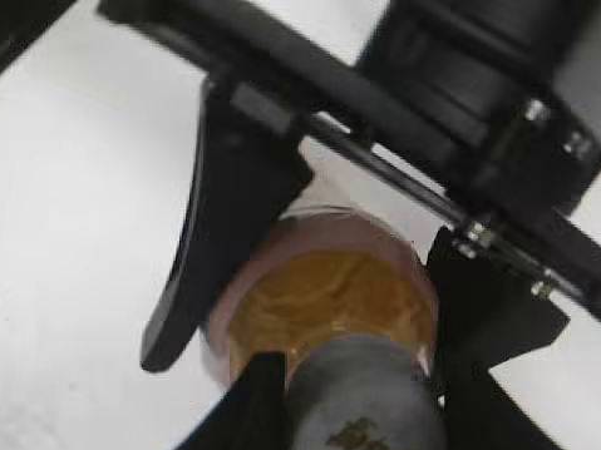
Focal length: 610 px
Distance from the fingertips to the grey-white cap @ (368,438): two centimetres.
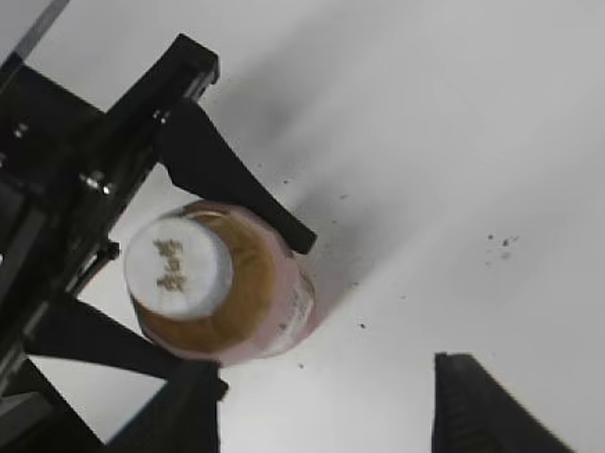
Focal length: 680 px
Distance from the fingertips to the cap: nine centimetres.
